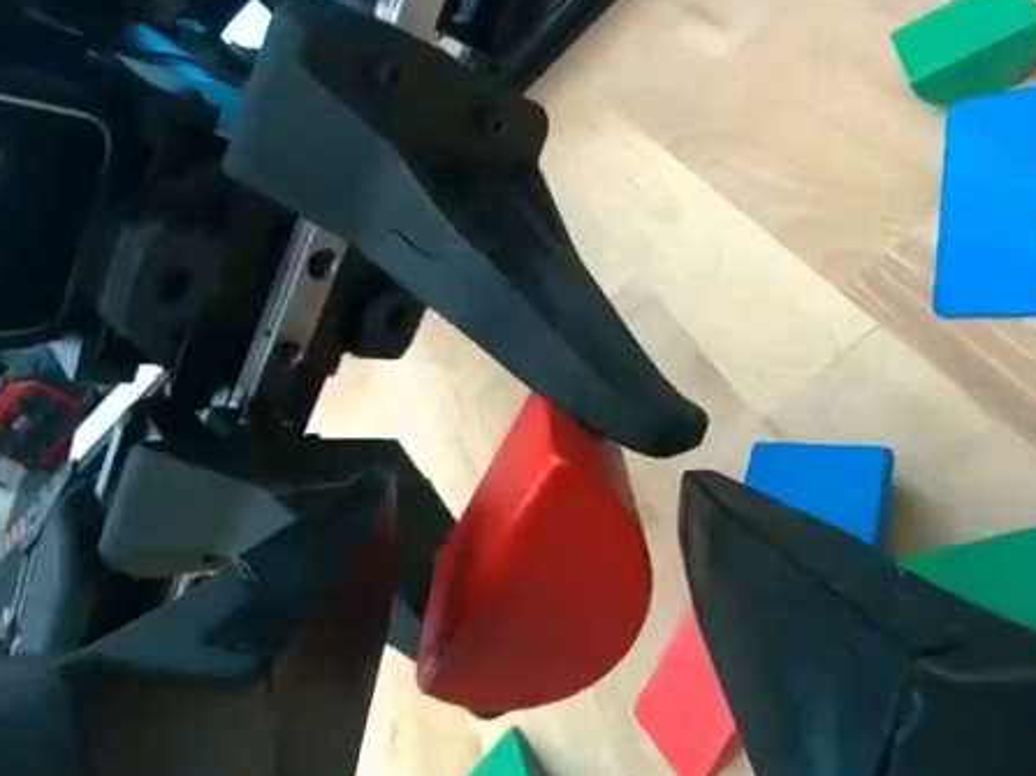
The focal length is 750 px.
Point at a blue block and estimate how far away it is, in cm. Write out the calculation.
Pixel: (1011, 170)
Edge pixels: (1001, 315), (1017, 91)
Size in the image = √((1017 - 1001)² + (315 - 91)²) = 225 px
True size ≈ 6.4 cm
Depth = focal length · true size / size in the image = 750 · 6.4 / 225 = 21.3 cm
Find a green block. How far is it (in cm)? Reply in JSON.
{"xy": [969, 47], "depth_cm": 23.5}
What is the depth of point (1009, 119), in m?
0.213
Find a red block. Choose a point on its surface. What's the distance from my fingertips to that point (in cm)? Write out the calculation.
Where the fingertips would meet: pixel (548, 508), depth ≈ 11.0 cm
Red block: pixel (543, 587), depth ≈ 8.7 cm
Forward = object depth - fingertip depth = 8.7 - 11.0 = -2.3 cm
Right of the fingertips ≈ -0.3 cm
Down from the fingertips ≈ 0.5 cm
Distance = √(forward² + right² + down²) = √((-2.3)² + (-0.3)² + 0.5²) = 2.4 cm
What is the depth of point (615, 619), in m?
0.090
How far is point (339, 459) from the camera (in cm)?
15.1
